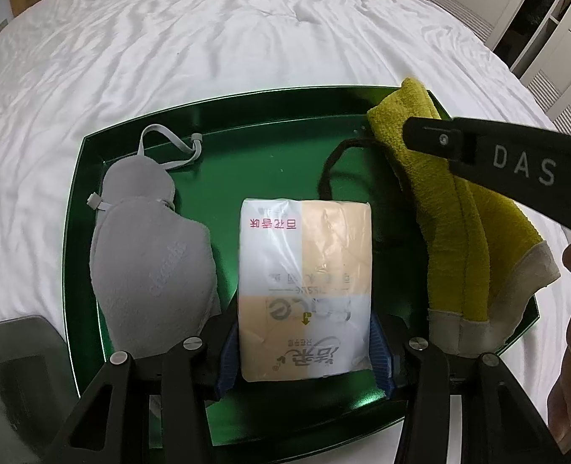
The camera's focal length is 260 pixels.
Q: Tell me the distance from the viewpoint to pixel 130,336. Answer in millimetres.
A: Around 90 millimetres.
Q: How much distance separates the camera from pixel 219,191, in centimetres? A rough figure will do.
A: Estimated at 17 centimetres.
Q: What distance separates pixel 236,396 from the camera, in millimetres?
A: Close to 119 millimetres.
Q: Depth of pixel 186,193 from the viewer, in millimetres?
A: It's 162 millimetres away.
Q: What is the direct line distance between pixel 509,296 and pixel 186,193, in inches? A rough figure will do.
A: Close to 8 inches.
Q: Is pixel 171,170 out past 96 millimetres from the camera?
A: Yep.
